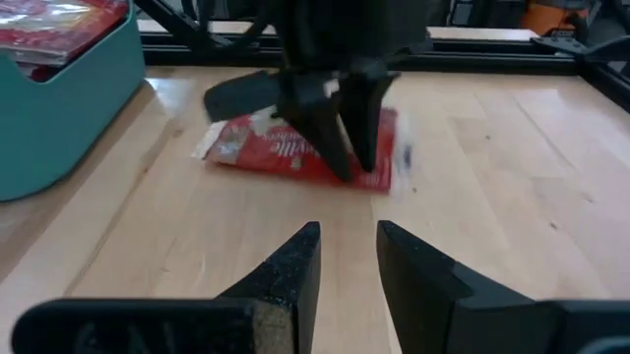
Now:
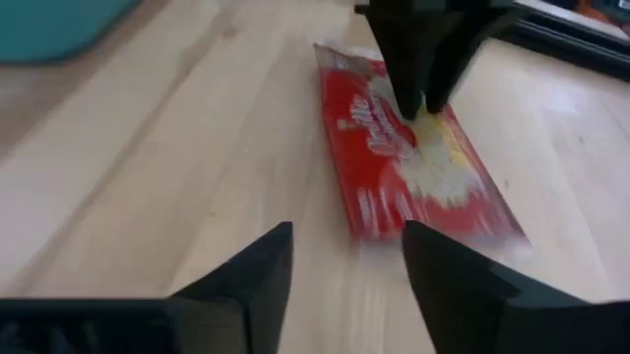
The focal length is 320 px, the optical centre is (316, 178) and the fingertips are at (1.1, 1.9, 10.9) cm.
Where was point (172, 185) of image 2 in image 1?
[135, 258]
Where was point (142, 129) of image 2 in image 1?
[111, 223]
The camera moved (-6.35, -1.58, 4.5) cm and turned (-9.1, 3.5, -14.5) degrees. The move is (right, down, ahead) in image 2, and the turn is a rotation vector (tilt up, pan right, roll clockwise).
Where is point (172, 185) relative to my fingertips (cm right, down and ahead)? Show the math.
In image 1: (135, 258)
Lens distortion: small
With the camera's turn undone = (135, 258) rotated by (9.1, -3.5, 14.5) degrees = (103, 157)
Parallax in x = 103 - 172 = -69 px
Pixels from centre = 103 - 316 = -213 px
Depth = (focal length * move right - pixels from centre * move ahead) / parallax = (320 * (-6.35) - (-213) * 4.5) / (-69) = (-2032 - (-958.5)) / (-69) = -1073.5 / (-69) = 15.6 cm
Right of the camera = (x - centre x) * depth / focal length = (172 - 316) * 15.6 / 320 = -7.0 cm
Down from the camera = (y - centre y) * depth / focal length = (185 - 178) * 15.6 / 320 = 0.3 cm
Offset = (right, down, depth) - fingertips = (-7.0, 0.3, 15.6) - (1.1, 1.9, 10.9) = (-8.1, -1.6, 4.7) cm
If I closed now, would that point be between the fingertips? no
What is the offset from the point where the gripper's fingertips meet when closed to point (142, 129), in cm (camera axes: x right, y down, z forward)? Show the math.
In image 1: (111, 223)
Lens distortion: small
With the camera's turn undone = (111, 223) rotated by (9.1, -3.5, 14.5) degrees = (83, 116)
Parallax in x = 83 - 142 = -59 px
Pixels from centre = 83 - 316 = -233 px
Depth = (focal length * move right - pixels from centre * move ahead) / parallax = (320 * (-6.35) - (-233) * 4.5) / (-59) = (-2032 - (-1048.5)) / (-59) = -983.5 / (-59) = 16.7 cm
Right of the camera = (x - centre x) * depth / focal length = (142 - 316) * 16.7 / 320 = -9.1 cm
Down from the camera = (y - centre y) * depth / focal length = (129 - 178) * 16.7 / 320 = -2.6 cm
Offset = (right, down, depth) - fingertips = (-9.1, -2.6, 16.7) - (1.1, 1.9, 10.9) = (-10.2, -4.5, 5.8) cm
If I closed now, would that point be between the fingertips? no
